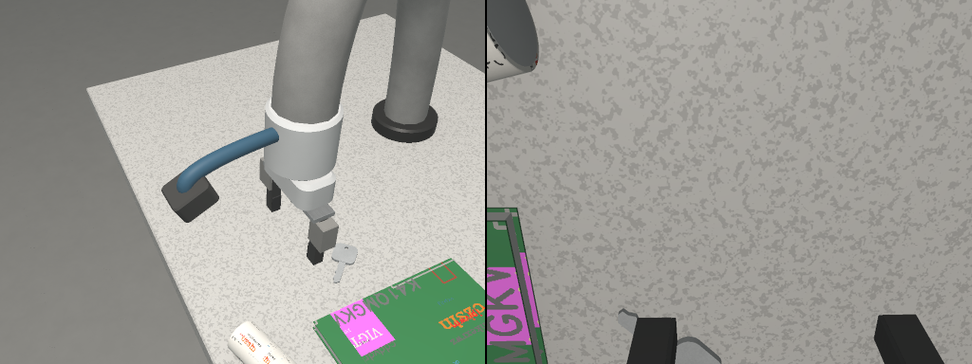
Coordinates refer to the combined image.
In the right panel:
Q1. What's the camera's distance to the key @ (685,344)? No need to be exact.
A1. 0.19 m

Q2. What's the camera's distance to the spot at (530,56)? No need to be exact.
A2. 0.12 m

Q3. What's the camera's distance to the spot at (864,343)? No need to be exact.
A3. 0.20 m

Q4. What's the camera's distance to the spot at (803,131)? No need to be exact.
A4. 0.15 m

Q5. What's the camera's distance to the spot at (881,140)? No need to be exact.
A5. 0.16 m

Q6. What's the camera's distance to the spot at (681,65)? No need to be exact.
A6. 0.14 m

